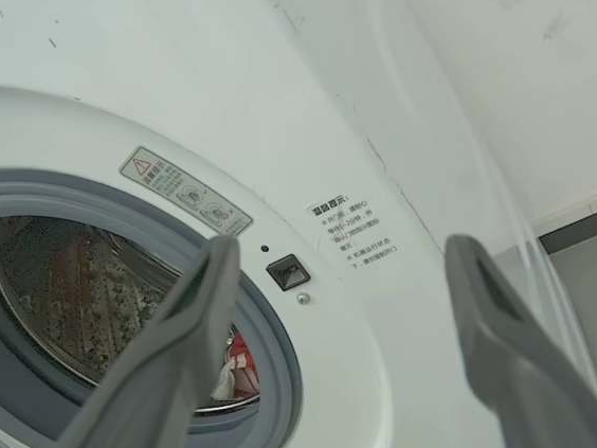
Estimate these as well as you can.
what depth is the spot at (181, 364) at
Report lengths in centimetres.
8.4 centimetres.
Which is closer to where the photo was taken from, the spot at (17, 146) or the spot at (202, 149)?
Should be the spot at (202, 149).
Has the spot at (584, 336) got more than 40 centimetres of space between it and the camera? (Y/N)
Y
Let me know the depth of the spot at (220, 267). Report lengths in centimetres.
It's roughly 10.2 centimetres from the lens.
